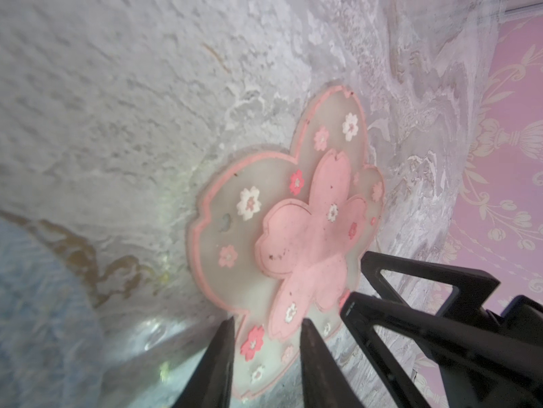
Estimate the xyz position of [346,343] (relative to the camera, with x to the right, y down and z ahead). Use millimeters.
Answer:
(66, 114, 203)

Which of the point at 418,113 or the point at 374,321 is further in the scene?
the point at 418,113

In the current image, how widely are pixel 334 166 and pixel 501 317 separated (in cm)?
14.0

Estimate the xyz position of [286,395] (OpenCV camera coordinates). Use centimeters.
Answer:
(1.0, 11.6, 15.0)

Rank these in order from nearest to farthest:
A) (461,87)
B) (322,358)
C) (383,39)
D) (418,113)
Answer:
(322,358) < (383,39) < (418,113) < (461,87)

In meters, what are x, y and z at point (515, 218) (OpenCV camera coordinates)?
(0.440, 0.024, 0.417)

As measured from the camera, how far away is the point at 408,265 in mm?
163

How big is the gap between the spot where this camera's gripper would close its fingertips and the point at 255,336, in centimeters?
2.2

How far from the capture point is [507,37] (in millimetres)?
393

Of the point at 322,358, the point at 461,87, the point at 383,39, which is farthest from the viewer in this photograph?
the point at 461,87

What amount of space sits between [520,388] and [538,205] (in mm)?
493

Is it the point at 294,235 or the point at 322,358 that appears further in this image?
the point at 294,235

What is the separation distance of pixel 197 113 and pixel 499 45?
1.926 ft

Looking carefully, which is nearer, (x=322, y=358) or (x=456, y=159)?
(x=322, y=358)

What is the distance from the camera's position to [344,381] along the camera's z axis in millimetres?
63

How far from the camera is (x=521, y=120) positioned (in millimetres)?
397

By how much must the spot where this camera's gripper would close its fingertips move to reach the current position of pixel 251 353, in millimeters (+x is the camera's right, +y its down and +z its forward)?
(-8, 20, 19)

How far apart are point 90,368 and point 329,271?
12.3cm

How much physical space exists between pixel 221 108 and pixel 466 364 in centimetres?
12.5

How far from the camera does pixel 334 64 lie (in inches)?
4.32

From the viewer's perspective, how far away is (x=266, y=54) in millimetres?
82

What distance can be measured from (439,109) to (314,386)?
272 mm

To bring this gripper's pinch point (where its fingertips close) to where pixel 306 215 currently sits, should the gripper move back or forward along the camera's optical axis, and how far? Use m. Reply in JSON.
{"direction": "forward", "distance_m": 0.022}

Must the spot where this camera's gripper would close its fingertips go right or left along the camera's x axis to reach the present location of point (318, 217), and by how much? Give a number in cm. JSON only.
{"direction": "right", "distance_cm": 2.7}

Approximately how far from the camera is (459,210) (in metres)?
0.474

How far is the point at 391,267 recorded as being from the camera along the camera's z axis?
0.168 metres

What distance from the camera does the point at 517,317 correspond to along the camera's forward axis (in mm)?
128
